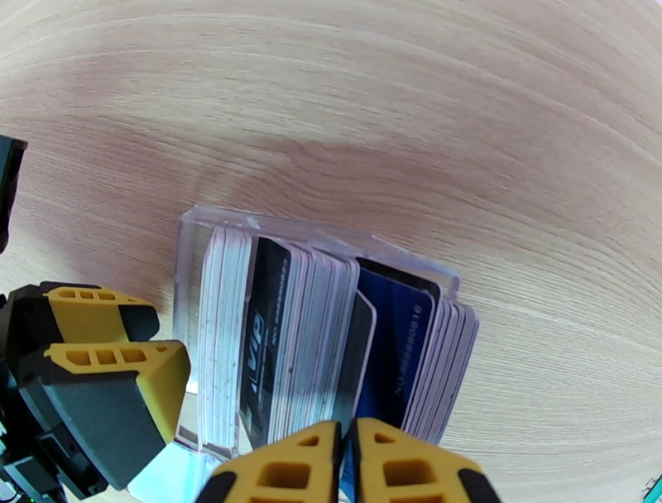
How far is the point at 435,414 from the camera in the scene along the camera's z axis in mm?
90

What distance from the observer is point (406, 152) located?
157 mm

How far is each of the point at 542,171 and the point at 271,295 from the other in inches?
5.79

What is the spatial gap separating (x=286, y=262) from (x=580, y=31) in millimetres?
227

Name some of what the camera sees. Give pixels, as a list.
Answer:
- clear slotted rack [199,239]

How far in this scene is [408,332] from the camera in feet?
0.294

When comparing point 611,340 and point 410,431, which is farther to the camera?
point 611,340

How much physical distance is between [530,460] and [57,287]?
30.7 centimetres

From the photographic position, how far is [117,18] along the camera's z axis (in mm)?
147

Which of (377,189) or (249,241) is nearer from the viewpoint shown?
(249,241)

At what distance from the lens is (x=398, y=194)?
0.160m

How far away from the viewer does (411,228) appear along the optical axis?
0.162 metres

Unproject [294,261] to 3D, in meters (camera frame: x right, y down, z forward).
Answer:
(-0.014, 0.000, 0.099)

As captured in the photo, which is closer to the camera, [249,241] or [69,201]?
[249,241]

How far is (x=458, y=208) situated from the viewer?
16.0cm

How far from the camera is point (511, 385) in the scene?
0.563ft

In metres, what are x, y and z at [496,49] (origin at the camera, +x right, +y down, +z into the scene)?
(0.083, -0.113, 0.146)

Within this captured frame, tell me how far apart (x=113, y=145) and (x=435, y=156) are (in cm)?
17.8
